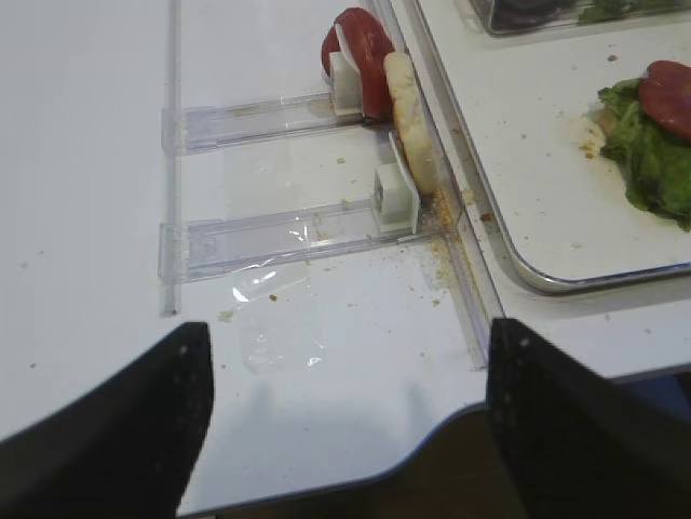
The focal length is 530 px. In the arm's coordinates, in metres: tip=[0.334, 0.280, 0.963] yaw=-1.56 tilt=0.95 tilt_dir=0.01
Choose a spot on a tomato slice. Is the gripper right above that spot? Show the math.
Tomato slice: pixel (665, 89)
Where the gripper would land: (348, 473)
Error right in the image ~ 0.203 m
Error up in the image ~ 0.215 m
Image right, in the arm's axes = (cos(yaw), sin(yaw)) = (cos(-1.56), sin(-1.56)) = (0.011, -1.000)
Image up, in the arm's axes = (-sin(yaw), cos(yaw)) = (1.000, 0.011)
Move = error right * image right + error up * image up = 0.203 * (0.011, -1.000) + 0.215 * (1.000, 0.011) = (0.217, -0.201) m
New position = tip + move = (0.334, 0.280) + (0.217, -0.201) = (0.551, 0.079) m
Length of the move = sqrt(0.217**2 + (-0.201)**2) = 0.296 m
Lined up (within 0.02 m)? 0.296 >= 0.02, so no
